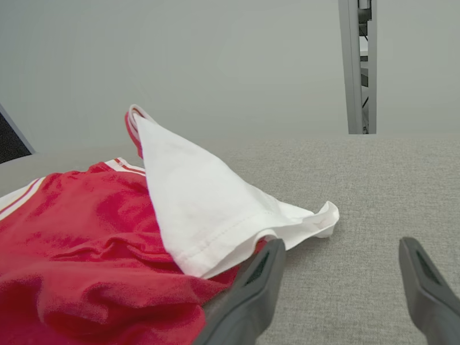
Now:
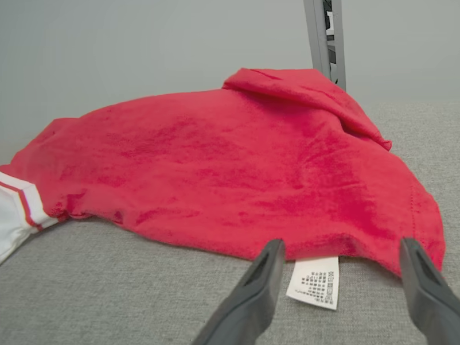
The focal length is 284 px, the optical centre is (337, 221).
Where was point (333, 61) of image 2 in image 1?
[365, 84]
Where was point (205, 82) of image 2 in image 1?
[241, 103]
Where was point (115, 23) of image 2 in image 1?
[160, 46]
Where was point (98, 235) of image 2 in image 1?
hidden
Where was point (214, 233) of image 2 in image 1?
hidden
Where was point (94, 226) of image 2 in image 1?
hidden
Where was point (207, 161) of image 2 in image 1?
hidden
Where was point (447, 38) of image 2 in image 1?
out of view
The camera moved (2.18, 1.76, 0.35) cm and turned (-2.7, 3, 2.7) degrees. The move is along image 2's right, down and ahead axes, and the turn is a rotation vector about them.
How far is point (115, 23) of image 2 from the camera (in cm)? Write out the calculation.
In image 1: (160, 46)
Lens distortion: too large to triangulate
Depth by eye ~ 54.9 cm
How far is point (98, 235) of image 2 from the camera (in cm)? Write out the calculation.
In image 1: hidden, so can't triangulate
Depth by eye ~ 18.7 cm
